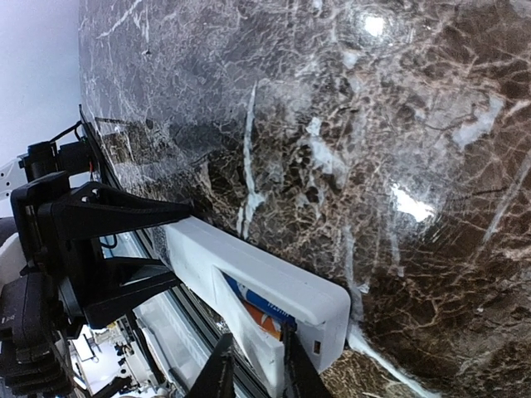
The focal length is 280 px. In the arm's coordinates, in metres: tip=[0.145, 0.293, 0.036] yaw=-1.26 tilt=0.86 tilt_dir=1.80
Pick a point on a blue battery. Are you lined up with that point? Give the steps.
Blue battery: at (244, 293)
Where the gripper would land, going straight down: (259, 343)
Gap right in the image: about -0.018 m
Gap up in the image: about 0.008 m
Image right, in the arm's axes = (cos(yaw), sin(yaw)) = (cos(-1.26), sin(-1.26)) = (0.306, -0.952)
Image up, in the arm's axes = (-sin(yaw), cos(yaw)) = (0.952, 0.306)
Move = gap right * image right + gap up * image up = -0.018 * (0.306, -0.952) + 0.008 * (0.952, 0.306) = (0.002, 0.020) m
New position = tip + move = (0.145, 0.293) + (0.002, 0.020) = (0.147, 0.313) m
Distance to move = sqrt(0.002^2 + 0.020^2) = 0.02010 m
Lined up (within 0.02 m)? 0.02010 >= 0.02, so no
